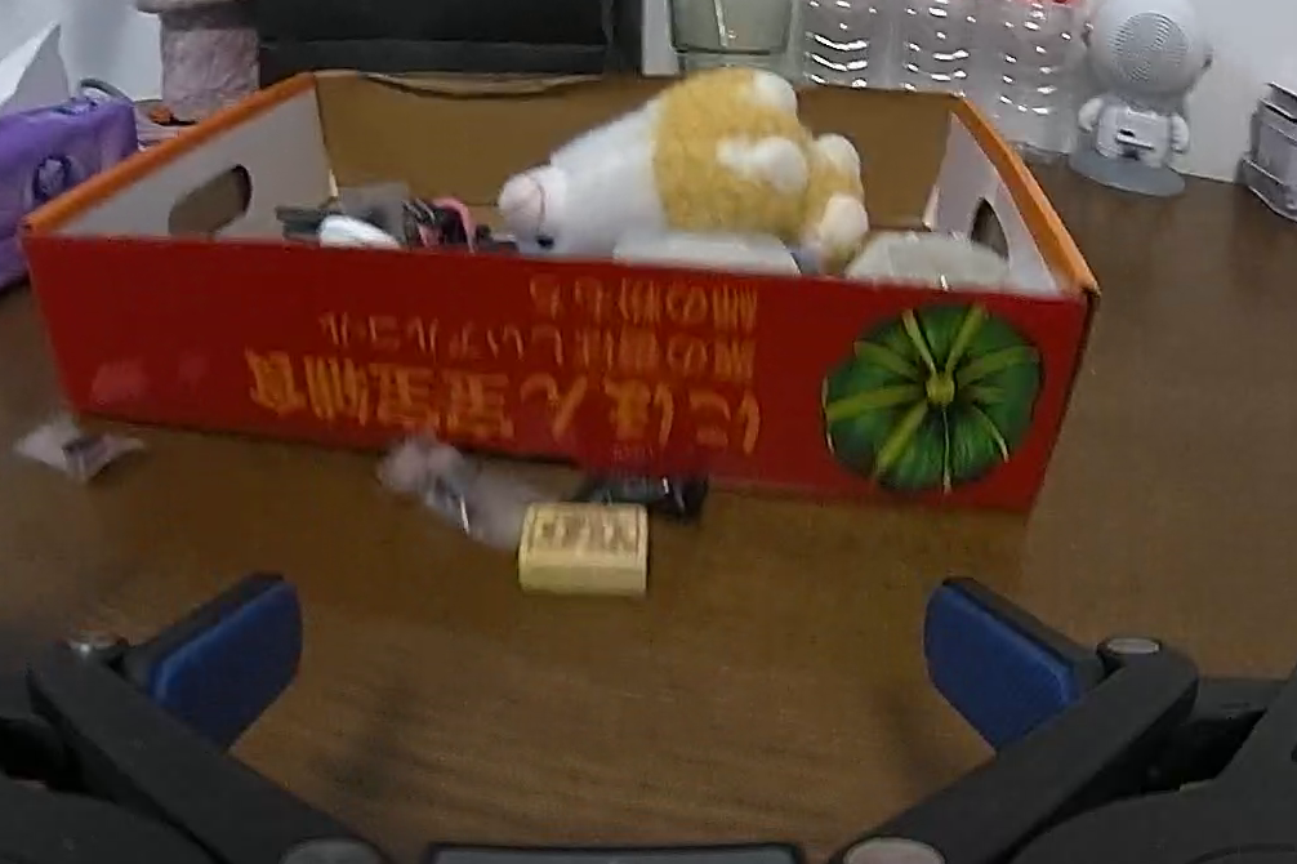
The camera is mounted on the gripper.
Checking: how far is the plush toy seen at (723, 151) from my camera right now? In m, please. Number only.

0.313

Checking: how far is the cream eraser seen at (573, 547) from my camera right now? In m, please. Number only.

0.235

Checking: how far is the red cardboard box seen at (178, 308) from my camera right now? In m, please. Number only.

0.271

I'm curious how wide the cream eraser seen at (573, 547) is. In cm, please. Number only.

3.2

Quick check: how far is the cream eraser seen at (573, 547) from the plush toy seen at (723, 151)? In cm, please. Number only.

14.7

